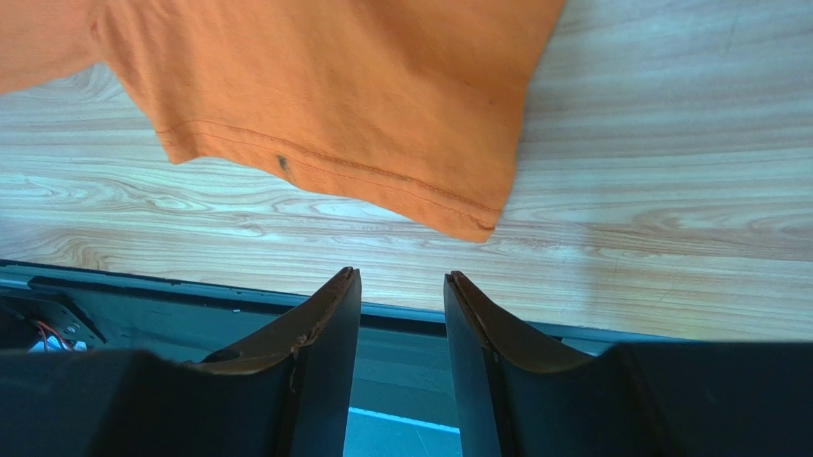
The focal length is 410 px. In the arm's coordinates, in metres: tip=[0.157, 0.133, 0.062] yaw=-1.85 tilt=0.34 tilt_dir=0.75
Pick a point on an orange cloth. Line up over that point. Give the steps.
Orange cloth: pixel (46, 43)
Going straight down, the gripper lands at: (431, 198)
Error right in the image ≈ -0.189 m
Error up in the image ≈ 0.054 m
Image right, in the arm's axes = (cos(yaw), sin(yaw)) = (cos(-1.85), sin(-1.85)) = (-0.276, -0.961)
Image up, in the arm's axes = (-sin(yaw), cos(yaw)) = (0.961, -0.276)
Move = error right × image right + error up × image up = -0.189 × (-0.276, -0.961) + 0.054 × (0.961, -0.276) = (0.104, 0.167) m
Goal = tip + move = (0.157, 0.133) + (0.104, 0.167) = (0.261, 0.300) m
Distance to move = √(0.104² + 0.167²) = 0.197 m
Lined up before the move (within 0.02 m)? 0.197 ≥ 0.02, so no
